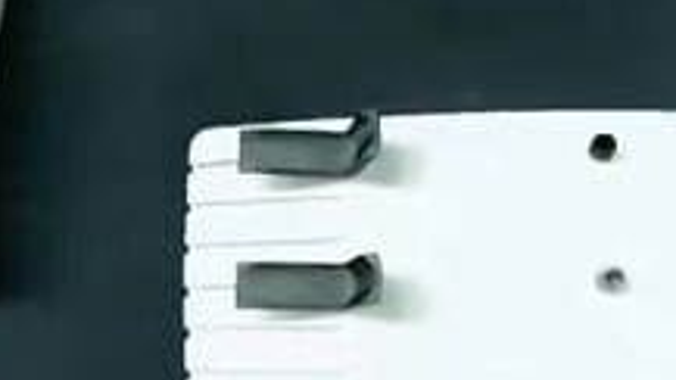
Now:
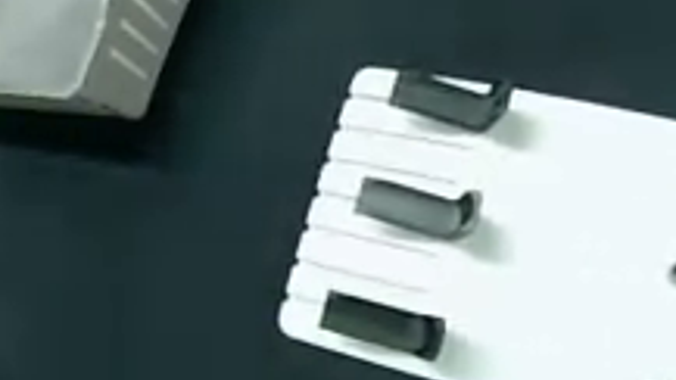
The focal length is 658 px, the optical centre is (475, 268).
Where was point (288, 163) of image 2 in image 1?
[147, 263]
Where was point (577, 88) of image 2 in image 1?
[447, 100]
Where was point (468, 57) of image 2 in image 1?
[315, 92]
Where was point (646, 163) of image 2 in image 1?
[542, 166]
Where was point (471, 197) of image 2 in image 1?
[366, 260]
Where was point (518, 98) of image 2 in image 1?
[387, 127]
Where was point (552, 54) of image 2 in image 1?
[408, 68]
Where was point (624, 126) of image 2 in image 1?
[509, 130]
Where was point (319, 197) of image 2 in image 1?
[190, 295]
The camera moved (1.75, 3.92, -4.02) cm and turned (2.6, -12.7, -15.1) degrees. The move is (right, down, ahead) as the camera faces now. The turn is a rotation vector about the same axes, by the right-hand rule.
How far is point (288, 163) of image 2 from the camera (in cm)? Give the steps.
In image 1: (147, 263)
Lens distortion: too large to triangulate
Estimated depth ≈ 37.8 cm
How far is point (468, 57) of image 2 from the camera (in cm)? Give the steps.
In image 1: (315, 92)
Lens distortion: too large to triangulate
Estimated depth ≈ 36.6 cm
